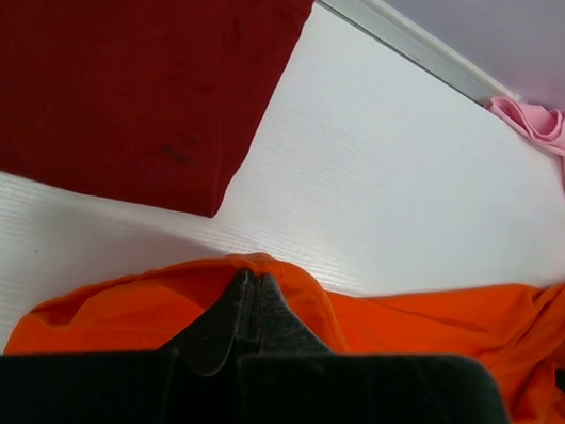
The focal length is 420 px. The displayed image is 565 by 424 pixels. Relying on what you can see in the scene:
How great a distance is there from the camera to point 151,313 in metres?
0.257

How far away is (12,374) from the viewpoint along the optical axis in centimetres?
3.3

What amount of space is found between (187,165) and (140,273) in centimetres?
7.9

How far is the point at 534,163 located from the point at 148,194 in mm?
429

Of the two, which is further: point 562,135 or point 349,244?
point 562,135

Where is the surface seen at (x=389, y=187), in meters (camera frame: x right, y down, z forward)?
(0.096, -0.022, 0.377)

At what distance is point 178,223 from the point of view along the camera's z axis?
11.36 inches

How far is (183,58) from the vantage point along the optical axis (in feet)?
0.883

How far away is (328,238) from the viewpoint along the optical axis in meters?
0.346

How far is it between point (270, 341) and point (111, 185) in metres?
0.206

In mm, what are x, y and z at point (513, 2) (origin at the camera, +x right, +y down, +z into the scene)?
(186, -168, 344)

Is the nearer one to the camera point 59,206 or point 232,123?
point 59,206

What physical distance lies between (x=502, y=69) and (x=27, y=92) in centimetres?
42.9

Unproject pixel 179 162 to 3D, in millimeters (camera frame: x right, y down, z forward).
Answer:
(-67, -32, 271)

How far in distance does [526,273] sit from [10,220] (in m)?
0.497

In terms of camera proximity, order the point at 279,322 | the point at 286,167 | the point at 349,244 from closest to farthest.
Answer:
the point at 279,322 < the point at 286,167 < the point at 349,244

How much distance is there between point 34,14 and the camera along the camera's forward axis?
0.226 metres

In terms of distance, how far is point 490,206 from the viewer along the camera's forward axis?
44.2 cm

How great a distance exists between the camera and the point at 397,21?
390mm

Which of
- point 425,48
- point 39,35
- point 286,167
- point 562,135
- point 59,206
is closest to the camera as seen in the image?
point 39,35

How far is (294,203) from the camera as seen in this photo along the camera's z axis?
0.332 meters

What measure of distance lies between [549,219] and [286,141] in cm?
35.5

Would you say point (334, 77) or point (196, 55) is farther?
point (334, 77)
